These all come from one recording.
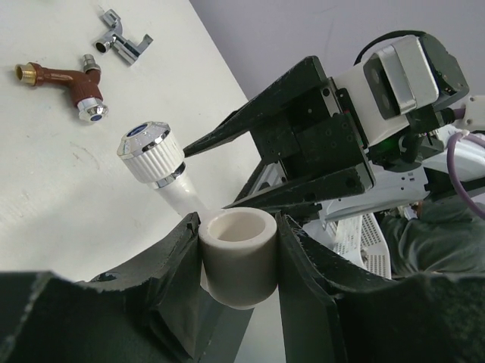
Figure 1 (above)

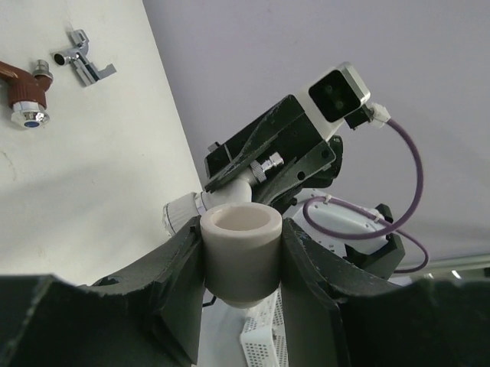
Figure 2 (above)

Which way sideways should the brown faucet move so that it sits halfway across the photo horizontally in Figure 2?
right
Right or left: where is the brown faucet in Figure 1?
left
